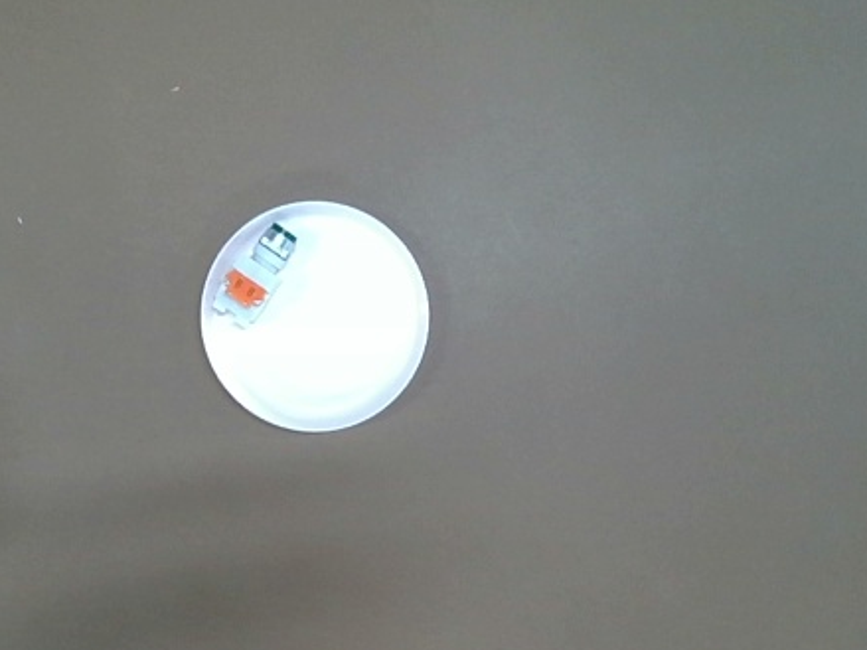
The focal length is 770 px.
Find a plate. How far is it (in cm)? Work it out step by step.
Location: (332, 348)
Opposite edges: (315, 202), (315, 431)
Size in pixels = 431 - 202 = 229 px
Actual size ≈ 18.5 cm
Distance from the camera = focal length · actual size / size in pixels = 770 · 18.5 / 229 = 62.2 cm
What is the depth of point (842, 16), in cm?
59.9
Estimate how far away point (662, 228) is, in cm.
62.0
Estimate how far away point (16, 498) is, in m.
0.66
